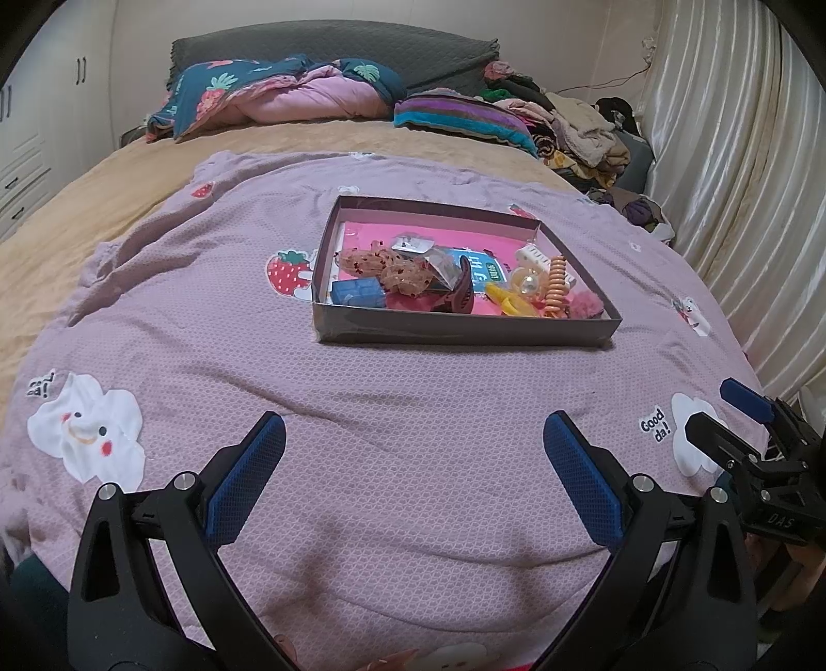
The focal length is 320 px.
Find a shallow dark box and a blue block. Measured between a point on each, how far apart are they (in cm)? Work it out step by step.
Shallow dark box: pixel (464, 333), depth: about 26.0 cm
Blue block: pixel (356, 291), depth: about 26.2 cm
Difference across the image: about 9.6 cm
Depth difference = 26.2 - 26.0 = 0.2 cm
Straight-line distance = sqrt(difference across the image^2 + depth difference^2) = sqrt(9.6^2 + 0.2^2) = 9.6 cm
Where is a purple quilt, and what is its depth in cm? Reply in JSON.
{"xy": [233, 320], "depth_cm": 24.8}
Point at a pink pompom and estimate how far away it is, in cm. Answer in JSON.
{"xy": [585, 304], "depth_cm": 30.4}
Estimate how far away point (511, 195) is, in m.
0.59
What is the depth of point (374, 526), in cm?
15.6
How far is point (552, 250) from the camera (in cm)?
41.5
